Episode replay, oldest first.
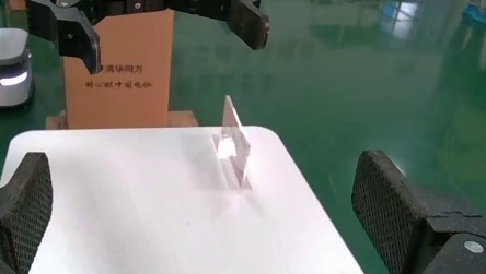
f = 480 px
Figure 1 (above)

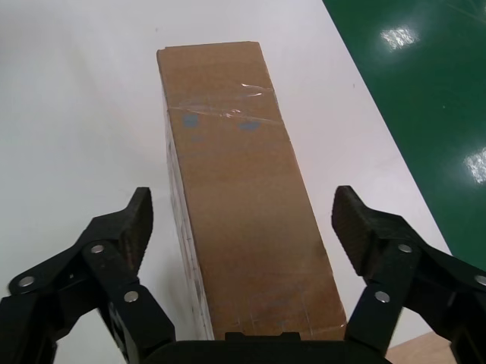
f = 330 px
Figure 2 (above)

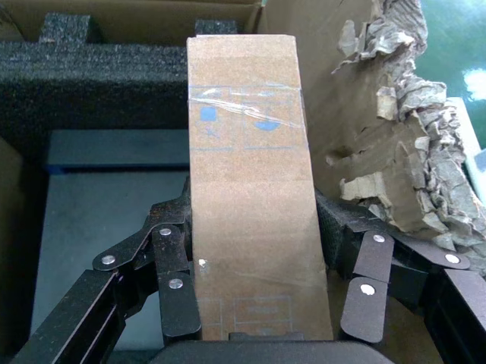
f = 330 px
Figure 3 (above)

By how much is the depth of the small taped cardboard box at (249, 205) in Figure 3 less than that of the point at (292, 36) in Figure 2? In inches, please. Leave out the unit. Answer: 13.0
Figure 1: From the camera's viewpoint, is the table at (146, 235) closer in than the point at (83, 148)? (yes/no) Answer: Yes.
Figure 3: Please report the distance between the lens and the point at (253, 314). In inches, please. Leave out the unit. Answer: 4.7
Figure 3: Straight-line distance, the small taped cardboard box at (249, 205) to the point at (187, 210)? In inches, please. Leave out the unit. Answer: 1.0
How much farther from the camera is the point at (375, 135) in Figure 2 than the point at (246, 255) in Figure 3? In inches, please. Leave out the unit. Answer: 11.8
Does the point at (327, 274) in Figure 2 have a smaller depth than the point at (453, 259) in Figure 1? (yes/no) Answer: No.
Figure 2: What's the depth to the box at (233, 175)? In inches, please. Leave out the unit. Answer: 5.6
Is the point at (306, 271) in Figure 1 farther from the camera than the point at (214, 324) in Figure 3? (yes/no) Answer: Yes.
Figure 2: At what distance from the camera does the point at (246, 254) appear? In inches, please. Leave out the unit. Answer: 5.2
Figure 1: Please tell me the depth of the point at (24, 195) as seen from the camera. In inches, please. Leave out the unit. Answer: 4.7
